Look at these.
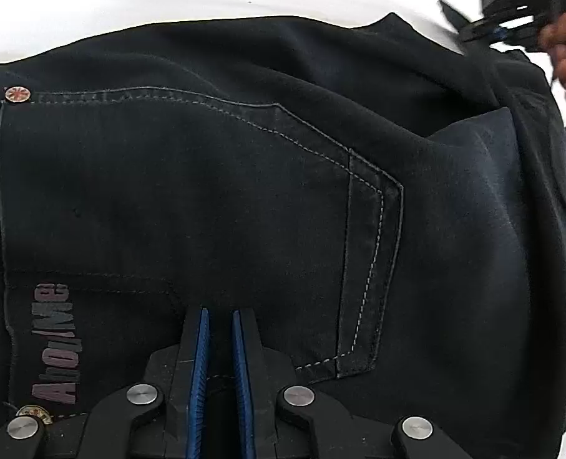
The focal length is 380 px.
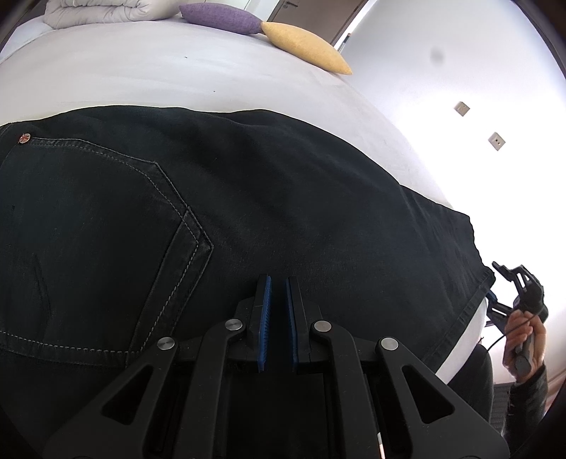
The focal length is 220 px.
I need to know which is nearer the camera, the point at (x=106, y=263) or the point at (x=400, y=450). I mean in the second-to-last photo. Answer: point at (x=400, y=450)
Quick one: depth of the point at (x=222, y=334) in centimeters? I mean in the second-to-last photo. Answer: 12.0
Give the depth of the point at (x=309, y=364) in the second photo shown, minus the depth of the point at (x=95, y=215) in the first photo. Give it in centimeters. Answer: -5.5
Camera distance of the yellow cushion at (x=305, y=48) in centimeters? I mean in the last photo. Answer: 60.3
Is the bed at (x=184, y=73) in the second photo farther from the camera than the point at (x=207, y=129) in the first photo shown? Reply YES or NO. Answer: YES
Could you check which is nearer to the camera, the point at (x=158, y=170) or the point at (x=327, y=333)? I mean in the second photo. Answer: point at (x=327, y=333)
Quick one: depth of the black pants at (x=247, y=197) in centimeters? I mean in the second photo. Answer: 14.5
